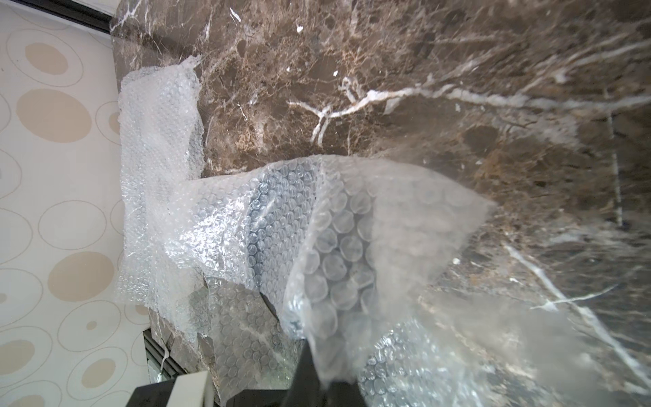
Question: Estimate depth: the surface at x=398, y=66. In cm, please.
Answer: It's 15.4 cm away.

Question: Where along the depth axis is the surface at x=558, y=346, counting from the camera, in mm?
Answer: Its depth is about 120 mm.

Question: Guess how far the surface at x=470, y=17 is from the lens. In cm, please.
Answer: That's 12.8 cm.

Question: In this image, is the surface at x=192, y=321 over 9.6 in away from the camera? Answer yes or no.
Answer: Yes.

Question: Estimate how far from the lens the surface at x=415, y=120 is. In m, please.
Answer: About 0.151 m.

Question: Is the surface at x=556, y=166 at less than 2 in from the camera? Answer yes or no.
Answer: No.

